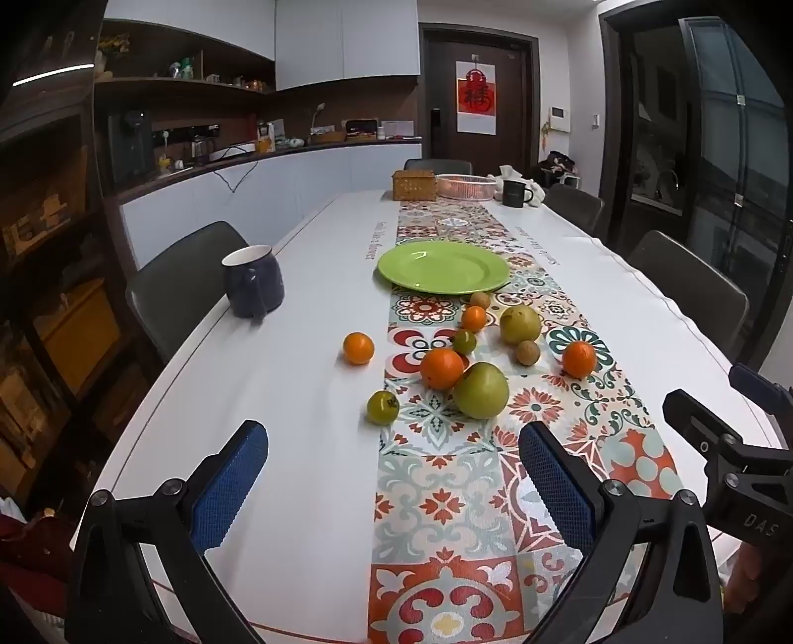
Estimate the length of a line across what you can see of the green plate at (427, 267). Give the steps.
Real size ≈ 21.8 cm
Opposite edges: (377, 267), (508, 267)
Size in the image = 508 − 377 = 131 px
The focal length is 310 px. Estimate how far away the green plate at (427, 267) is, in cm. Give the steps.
Depth = focal length × real size / size in the image = 310 × 21.8 / 131 = 51.6 cm
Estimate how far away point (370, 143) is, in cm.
179.1
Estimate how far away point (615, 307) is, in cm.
41.2
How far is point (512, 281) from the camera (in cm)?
48.1
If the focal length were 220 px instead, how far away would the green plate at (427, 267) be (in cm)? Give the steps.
Depth = focal length × real size / size in the image = 220 × 21.8 / 131 = 36.6 cm
